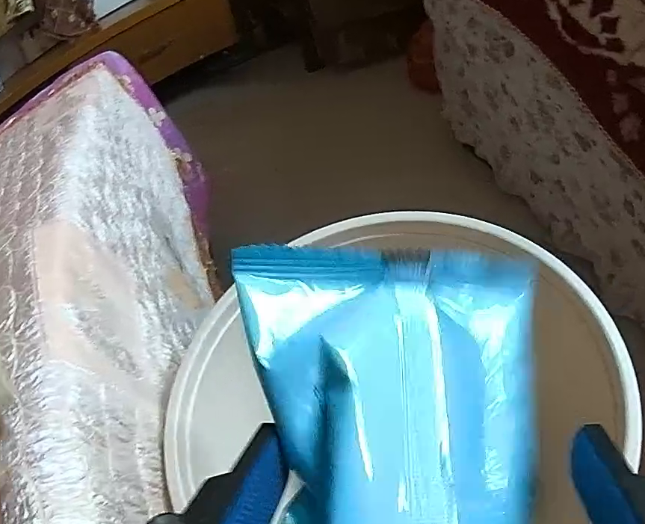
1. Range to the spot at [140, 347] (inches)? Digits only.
12.0
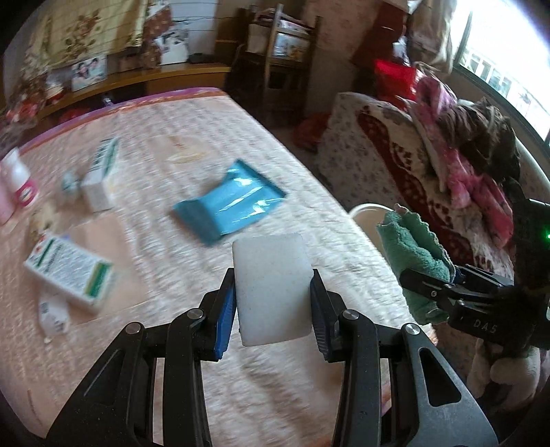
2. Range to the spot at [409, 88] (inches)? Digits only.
26.7
